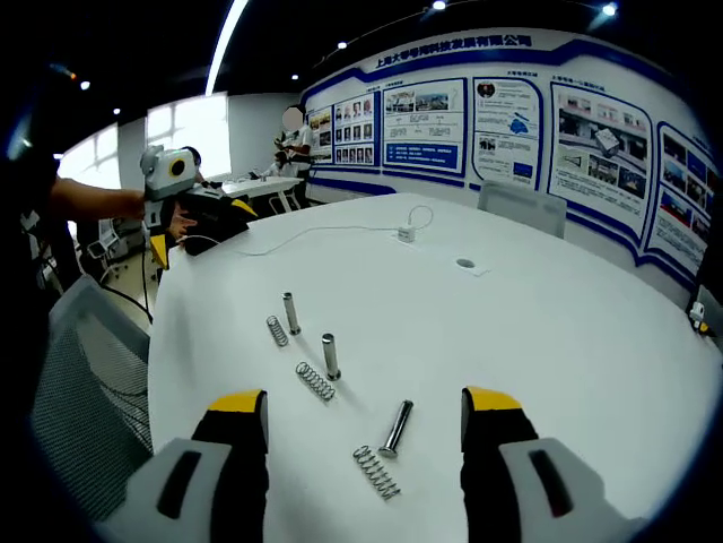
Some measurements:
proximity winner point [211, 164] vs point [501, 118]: point [501, 118]
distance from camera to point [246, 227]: 72 centimeters
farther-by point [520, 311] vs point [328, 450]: 16 centimeters
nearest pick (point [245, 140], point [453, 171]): point [453, 171]
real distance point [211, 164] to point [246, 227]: 416 centimeters
